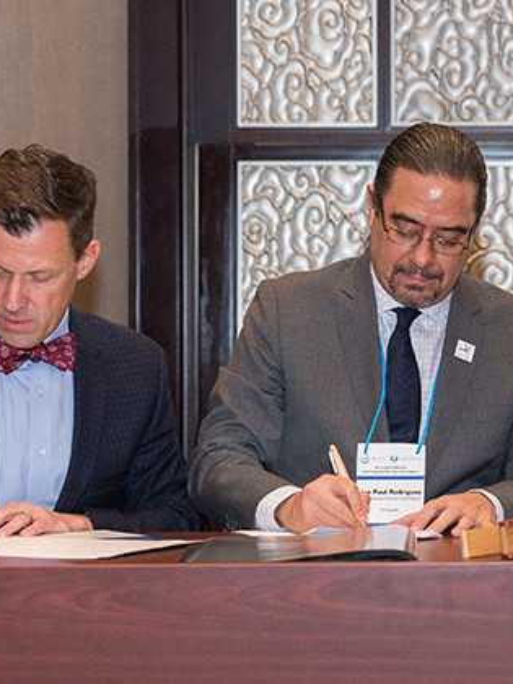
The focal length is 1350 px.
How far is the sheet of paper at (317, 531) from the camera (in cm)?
224.6
